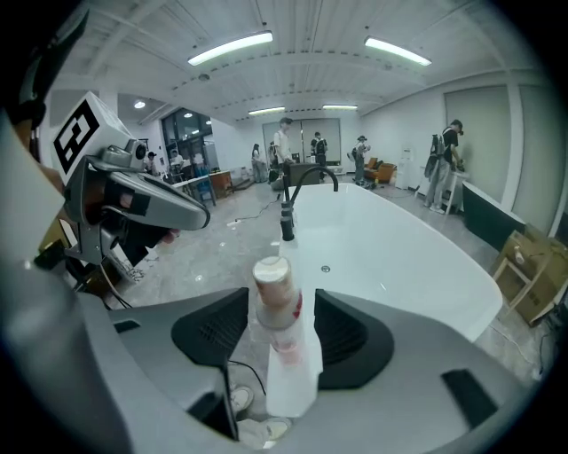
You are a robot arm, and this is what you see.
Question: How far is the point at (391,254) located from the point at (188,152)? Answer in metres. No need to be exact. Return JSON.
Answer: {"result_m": 9.1}

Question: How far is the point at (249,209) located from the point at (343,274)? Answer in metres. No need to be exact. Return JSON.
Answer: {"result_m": 2.3}

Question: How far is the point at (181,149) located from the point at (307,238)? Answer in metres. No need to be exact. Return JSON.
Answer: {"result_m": 8.9}

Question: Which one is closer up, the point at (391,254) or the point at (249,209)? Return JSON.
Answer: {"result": "point at (391,254)"}

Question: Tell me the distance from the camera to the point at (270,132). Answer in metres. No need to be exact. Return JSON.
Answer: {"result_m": 5.1}

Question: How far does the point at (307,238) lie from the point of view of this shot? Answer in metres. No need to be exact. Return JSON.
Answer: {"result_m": 1.3}

